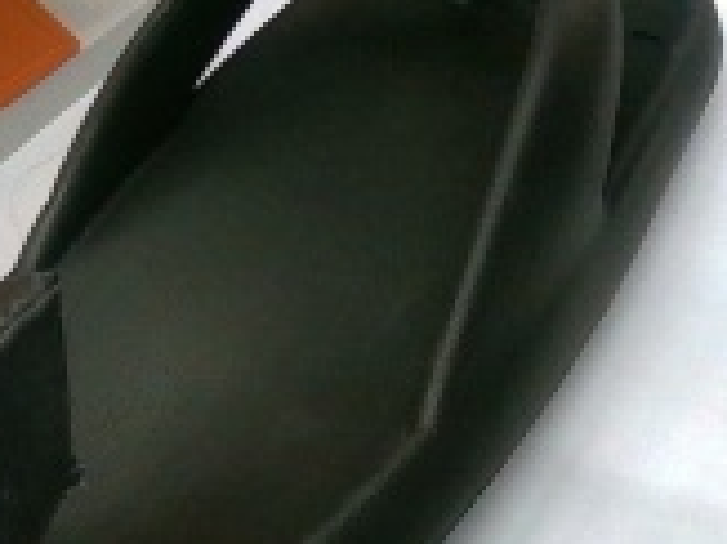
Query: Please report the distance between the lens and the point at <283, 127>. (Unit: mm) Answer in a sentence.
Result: By my estimate, the point at <283, 127> is 224 millimeters from the camera.
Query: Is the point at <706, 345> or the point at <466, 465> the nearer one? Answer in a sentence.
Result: Checking the point at <706, 345> against the point at <466, 465>, the one with less depth is the point at <466, 465>.
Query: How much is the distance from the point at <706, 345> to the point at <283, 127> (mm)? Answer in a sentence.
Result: Measured point to point, the point at <706, 345> and the point at <283, 127> are 104 millimeters apart.
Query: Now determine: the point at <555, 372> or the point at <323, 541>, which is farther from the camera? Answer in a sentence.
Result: Of the point at <555, 372> and the point at <323, 541>, the camera is farther from the point at <555, 372>.
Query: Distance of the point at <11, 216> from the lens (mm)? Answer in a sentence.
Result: The range from the camera to the point at <11, 216> is 232 millimeters.
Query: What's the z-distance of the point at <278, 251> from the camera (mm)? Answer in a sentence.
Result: The distance from the camera to the point at <278, 251> is 189 millimeters.
